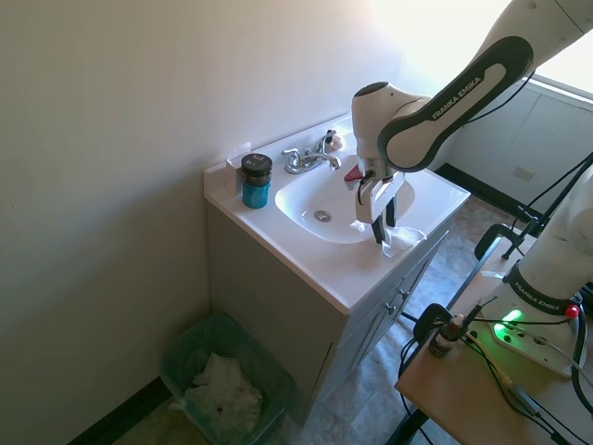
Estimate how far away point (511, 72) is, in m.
0.513
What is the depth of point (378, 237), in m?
0.847
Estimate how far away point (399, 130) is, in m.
0.601
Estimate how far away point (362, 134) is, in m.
0.719
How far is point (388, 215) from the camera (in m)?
0.888
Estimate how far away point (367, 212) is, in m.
0.748
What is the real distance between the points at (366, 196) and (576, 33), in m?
0.393
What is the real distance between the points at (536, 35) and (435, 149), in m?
0.195
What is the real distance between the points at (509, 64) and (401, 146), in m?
0.181
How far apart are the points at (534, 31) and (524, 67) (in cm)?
4.7
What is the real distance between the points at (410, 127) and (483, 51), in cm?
14.1
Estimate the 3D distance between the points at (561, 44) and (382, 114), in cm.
27.6
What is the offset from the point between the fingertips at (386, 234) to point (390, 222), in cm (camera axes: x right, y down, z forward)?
1.3, -2.7, 1.6
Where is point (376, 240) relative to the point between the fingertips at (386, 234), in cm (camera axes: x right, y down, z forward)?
-3.0, 1.4, -2.4
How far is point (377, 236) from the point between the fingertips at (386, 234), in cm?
4.7
